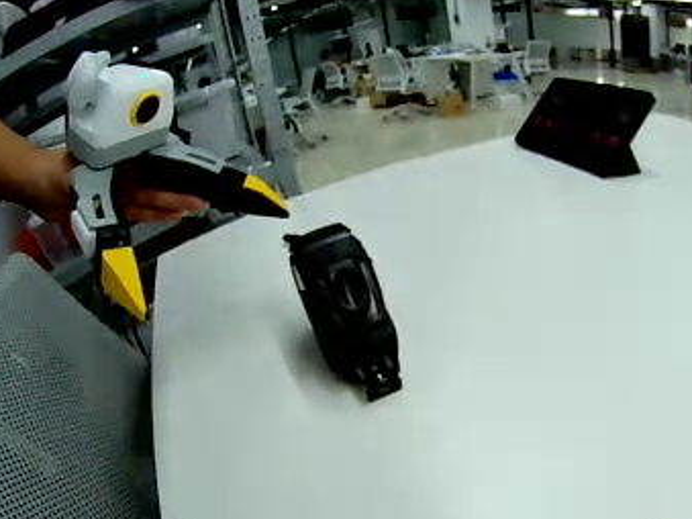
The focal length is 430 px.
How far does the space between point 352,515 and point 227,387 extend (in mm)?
140

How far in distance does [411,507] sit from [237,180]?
0.26m

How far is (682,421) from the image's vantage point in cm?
16.5

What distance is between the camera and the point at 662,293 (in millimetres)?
255

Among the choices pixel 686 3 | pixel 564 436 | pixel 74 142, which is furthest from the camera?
pixel 686 3

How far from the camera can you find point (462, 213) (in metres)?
0.44

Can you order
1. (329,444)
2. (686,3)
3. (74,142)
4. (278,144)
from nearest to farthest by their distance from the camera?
1. (329,444)
2. (74,142)
3. (278,144)
4. (686,3)

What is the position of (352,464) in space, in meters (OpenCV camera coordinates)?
(0.001, 0.106, 0.208)

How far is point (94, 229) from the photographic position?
249mm

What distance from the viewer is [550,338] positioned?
25.0 cm

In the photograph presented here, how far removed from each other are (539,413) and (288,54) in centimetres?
642.1

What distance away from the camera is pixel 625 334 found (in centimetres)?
23.2

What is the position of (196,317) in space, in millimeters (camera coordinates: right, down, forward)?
(-142, 51, 391)

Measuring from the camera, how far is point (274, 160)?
3.701ft

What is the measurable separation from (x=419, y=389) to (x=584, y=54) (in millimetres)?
6627

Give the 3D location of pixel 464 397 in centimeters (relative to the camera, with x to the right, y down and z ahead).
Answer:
(6.6, 7.8, 22.9)

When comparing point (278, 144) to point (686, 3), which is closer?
point (278, 144)

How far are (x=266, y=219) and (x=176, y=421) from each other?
366 mm

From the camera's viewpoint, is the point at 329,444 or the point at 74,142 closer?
the point at 329,444

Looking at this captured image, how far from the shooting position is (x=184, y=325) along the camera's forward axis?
15.11 inches

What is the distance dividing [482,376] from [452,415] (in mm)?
34

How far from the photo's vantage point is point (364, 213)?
517mm

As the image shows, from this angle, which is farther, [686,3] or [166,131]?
[686,3]
